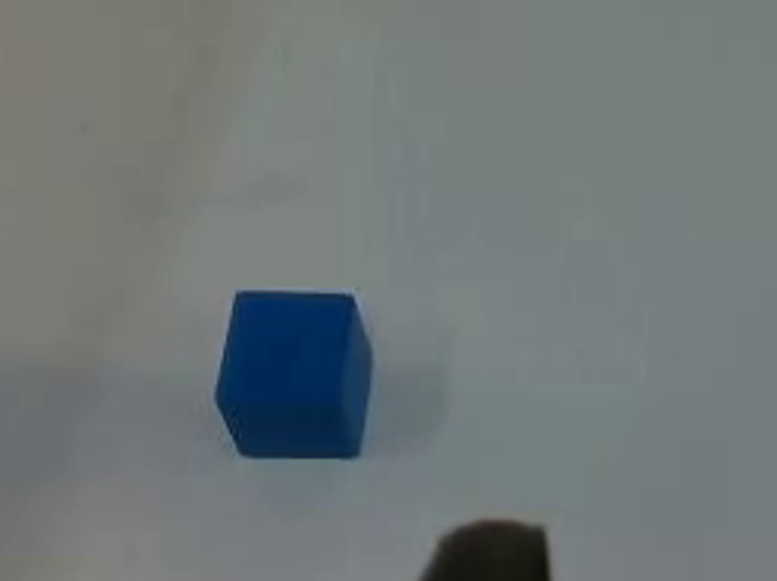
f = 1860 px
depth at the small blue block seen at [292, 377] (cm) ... 36
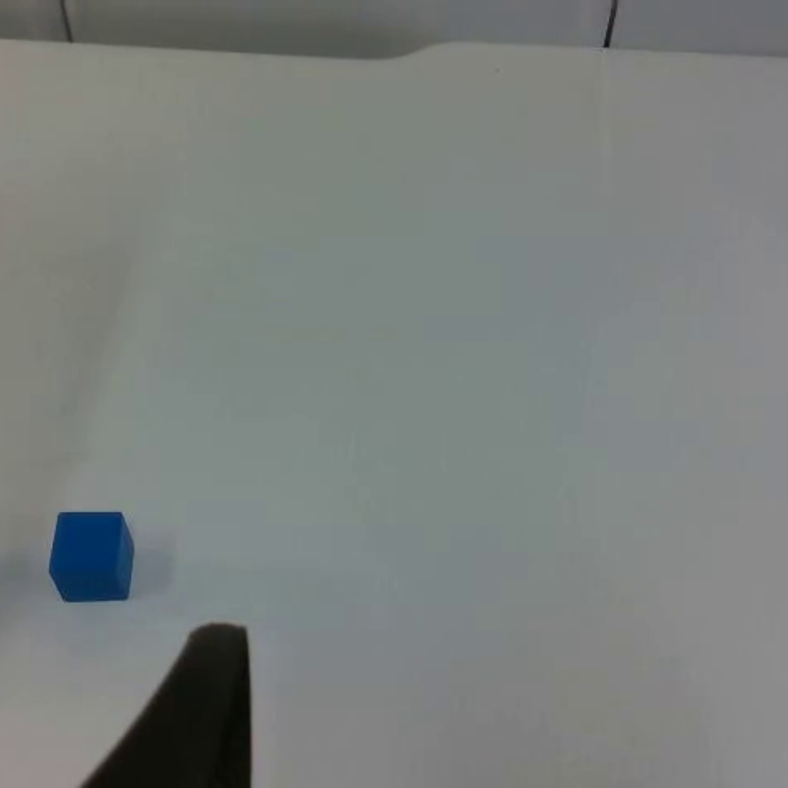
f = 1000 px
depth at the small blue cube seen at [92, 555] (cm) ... 39
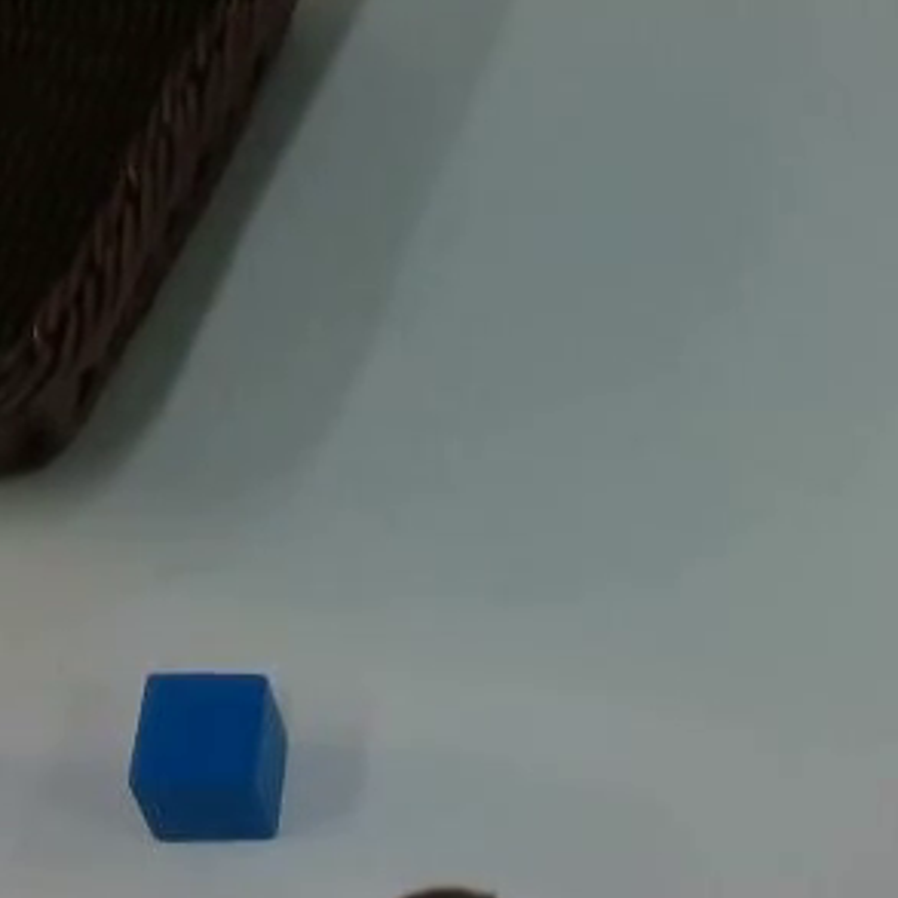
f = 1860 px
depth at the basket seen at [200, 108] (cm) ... 52
